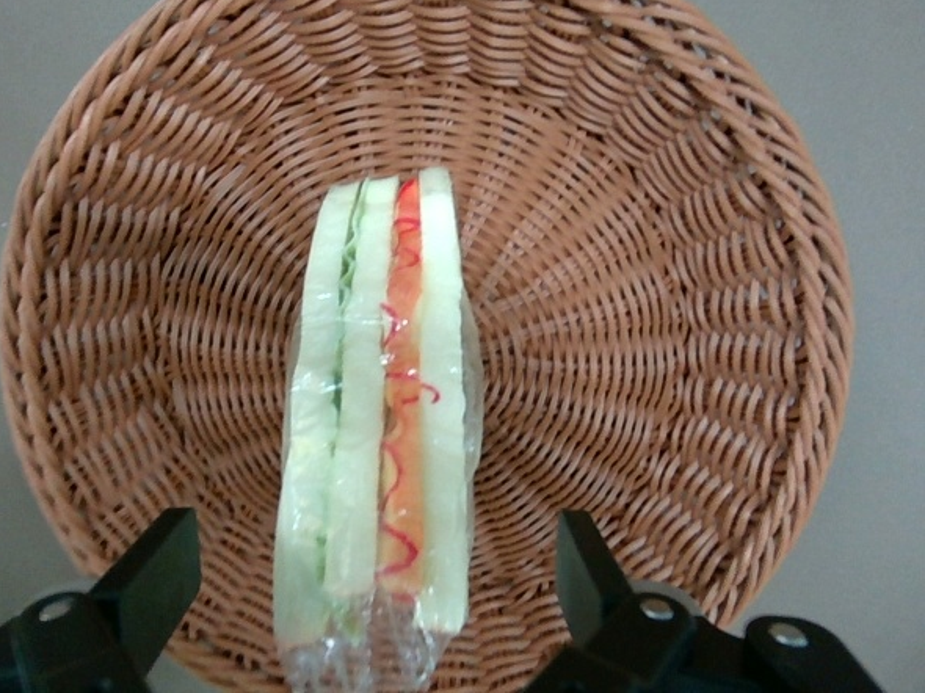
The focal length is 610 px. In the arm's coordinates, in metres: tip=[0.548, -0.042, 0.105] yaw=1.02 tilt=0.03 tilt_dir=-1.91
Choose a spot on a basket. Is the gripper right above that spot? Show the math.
Basket: pixel (654, 253)
Going straight down, the gripper lands at: (382, 519)
Error right in the image ≈ 0.099 m
Error up in the image ≈ 0.066 m
Image right, in the arm's axes = (cos(yaw), sin(yaw)) = (cos(1.02), sin(1.02)) = (0.523, 0.852)
Image up, in the arm's axes = (-sin(yaw), cos(yaw)) = (-0.852, 0.523)
Move = error right × image right + error up × image up = 0.099 × (0.523, 0.852) + 0.066 × (-0.852, 0.523) = (-0.004, 0.119) m
Target = tip + move = (0.548, -0.042) + (-0.004, 0.119) = (0.544, 0.077) m
Distance to move = √((-0.004)² + 0.119²) = 0.119 m
Lined up (within 0.02 m)? 0.119 ≥ 0.02, so no
